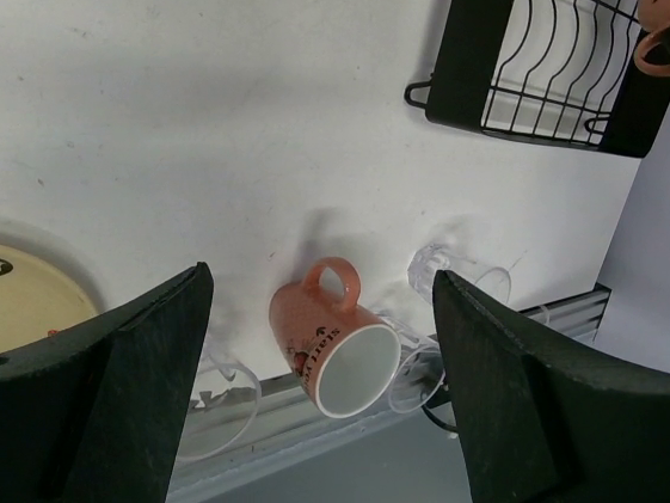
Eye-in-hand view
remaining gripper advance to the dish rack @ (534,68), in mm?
Roughly 286mm

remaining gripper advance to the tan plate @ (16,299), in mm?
Roughly 40mm

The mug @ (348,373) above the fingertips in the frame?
No

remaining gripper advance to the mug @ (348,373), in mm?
Roughly 43mm

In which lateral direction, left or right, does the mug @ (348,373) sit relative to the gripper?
Right

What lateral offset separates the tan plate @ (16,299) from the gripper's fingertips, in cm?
Left: 16.6cm

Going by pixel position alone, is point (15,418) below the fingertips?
Yes

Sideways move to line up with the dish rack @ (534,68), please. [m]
Right: 0.174m

